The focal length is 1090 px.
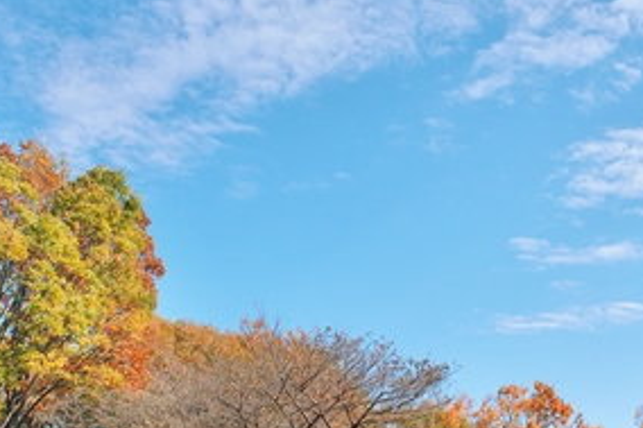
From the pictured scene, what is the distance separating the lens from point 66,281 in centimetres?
2624

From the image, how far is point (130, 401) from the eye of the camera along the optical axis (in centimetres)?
3012

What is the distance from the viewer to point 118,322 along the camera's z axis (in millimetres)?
27960

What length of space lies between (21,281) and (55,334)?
149 centimetres

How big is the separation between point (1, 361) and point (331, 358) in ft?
28.8

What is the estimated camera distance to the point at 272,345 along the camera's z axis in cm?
3174

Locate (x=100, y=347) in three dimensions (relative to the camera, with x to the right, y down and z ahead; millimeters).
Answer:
(-5287, 3277, 27375)

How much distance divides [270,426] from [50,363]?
6.58 metres

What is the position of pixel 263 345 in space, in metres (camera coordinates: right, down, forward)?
(-1.64, 3.86, 32.28)

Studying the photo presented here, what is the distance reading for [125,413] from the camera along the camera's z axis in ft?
99.6

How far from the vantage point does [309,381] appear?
1140 inches

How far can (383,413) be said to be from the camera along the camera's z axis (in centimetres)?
3014

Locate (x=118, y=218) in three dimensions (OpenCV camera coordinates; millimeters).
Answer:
(-5088, 153, 28896)

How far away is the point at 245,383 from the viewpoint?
1169 inches

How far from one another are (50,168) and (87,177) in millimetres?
914

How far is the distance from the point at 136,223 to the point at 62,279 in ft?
23.3

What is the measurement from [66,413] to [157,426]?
454 centimetres

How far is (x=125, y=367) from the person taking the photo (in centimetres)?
2926
